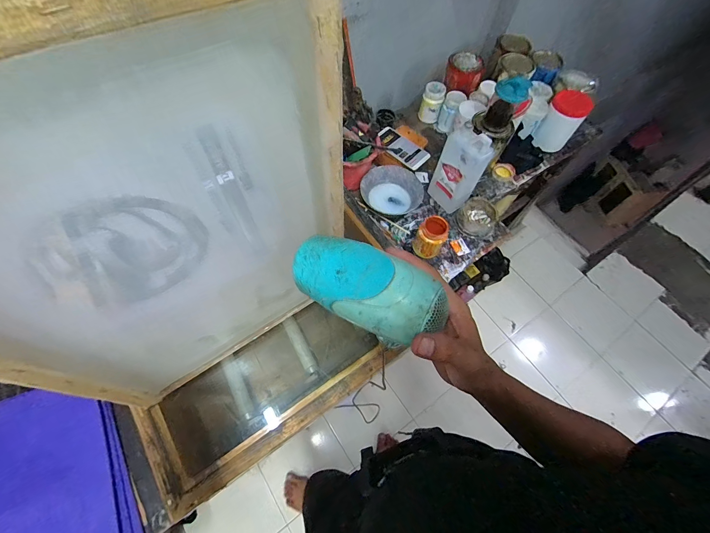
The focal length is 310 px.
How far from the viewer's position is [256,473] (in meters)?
1.194

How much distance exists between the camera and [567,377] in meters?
1.413

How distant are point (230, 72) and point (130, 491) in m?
0.685

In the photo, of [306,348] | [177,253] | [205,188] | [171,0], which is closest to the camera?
[171,0]

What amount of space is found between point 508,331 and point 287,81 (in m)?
1.582

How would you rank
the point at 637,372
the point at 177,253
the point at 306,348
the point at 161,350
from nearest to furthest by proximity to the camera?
1. the point at 177,253
2. the point at 161,350
3. the point at 306,348
4. the point at 637,372

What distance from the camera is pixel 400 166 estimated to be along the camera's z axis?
2.806 ft

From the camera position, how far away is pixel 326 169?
12.42 inches

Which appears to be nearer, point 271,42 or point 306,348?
point 271,42

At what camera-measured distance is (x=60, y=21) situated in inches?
5.46

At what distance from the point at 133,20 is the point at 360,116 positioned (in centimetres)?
75.4

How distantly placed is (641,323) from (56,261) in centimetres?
206.5

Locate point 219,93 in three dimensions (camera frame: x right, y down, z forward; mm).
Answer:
(-87, -111, 200)

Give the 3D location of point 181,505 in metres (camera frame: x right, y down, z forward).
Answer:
(-0.229, 0.315, 0.412)

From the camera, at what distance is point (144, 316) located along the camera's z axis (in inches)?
12.11

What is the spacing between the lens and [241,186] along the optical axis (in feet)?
0.863

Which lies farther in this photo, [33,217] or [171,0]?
[33,217]

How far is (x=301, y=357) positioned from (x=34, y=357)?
383 mm

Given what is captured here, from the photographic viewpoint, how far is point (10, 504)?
0.496 meters

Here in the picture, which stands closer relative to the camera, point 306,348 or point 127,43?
point 127,43

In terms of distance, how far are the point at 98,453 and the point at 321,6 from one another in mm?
732

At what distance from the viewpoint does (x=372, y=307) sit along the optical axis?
25.4 centimetres

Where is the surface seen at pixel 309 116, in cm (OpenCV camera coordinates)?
(-3.7, -12.3, 25.5)
